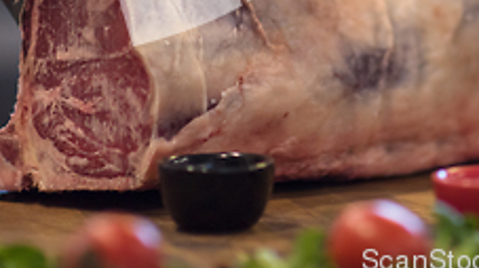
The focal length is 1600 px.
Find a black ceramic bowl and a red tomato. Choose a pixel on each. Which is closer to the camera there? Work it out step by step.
Black ceramic bowl: pixel (216, 190), depth ≈ 95.4 cm
Red tomato: pixel (376, 239), depth ≈ 85.1 cm
Compare the depths: 85.1 < 95.4
Closer: red tomato
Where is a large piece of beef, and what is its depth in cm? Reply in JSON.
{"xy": [317, 45], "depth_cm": 109.6}
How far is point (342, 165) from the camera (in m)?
1.117
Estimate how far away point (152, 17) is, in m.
1.026
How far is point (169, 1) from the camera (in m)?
1.039
